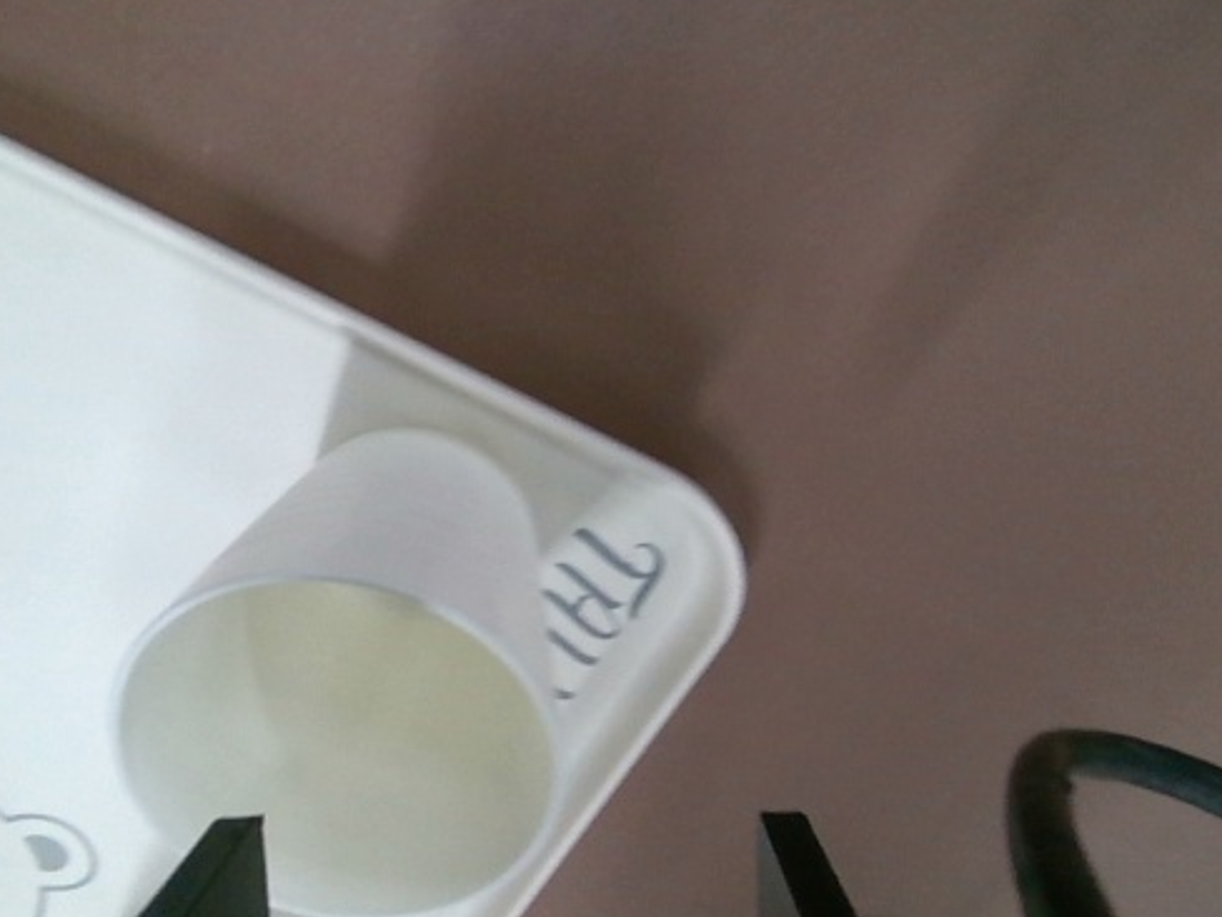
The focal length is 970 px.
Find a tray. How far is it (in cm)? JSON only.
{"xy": [43, 397], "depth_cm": 22.4}
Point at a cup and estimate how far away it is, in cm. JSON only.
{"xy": [344, 685], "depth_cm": 20.9}
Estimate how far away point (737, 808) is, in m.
0.281
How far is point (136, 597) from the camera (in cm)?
24.9
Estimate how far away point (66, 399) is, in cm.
22.4
